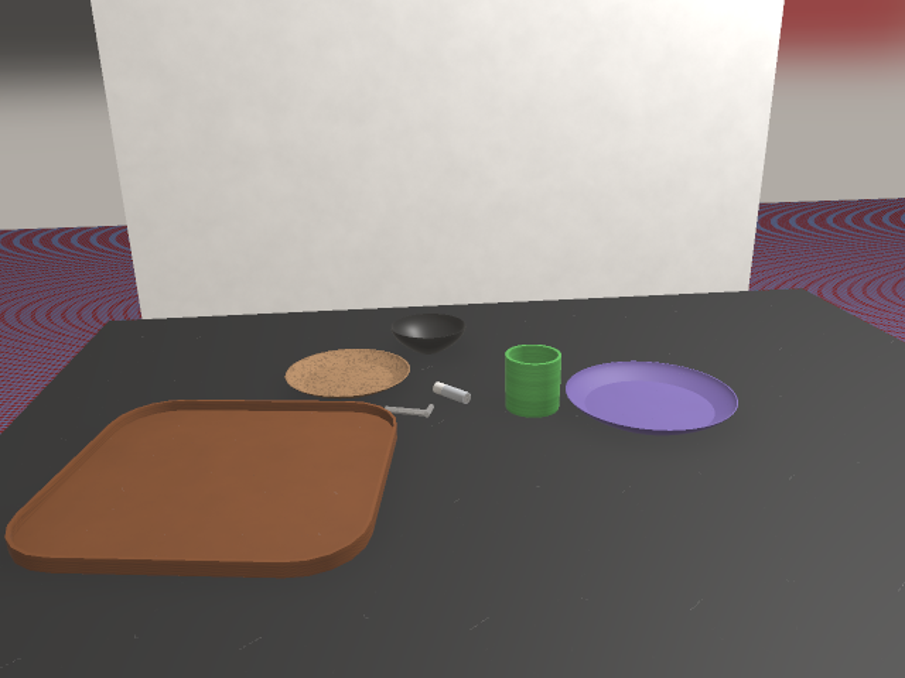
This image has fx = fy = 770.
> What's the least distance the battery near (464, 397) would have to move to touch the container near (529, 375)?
approximately 4.2 cm
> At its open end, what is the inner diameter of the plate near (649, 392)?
approximately 19.1 cm
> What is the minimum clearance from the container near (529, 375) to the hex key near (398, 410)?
approximately 8.4 cm
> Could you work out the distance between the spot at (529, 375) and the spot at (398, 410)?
approximately 15.9 cm
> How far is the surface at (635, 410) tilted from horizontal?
approximately 0°
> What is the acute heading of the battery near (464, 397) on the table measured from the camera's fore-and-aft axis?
approximately 48°
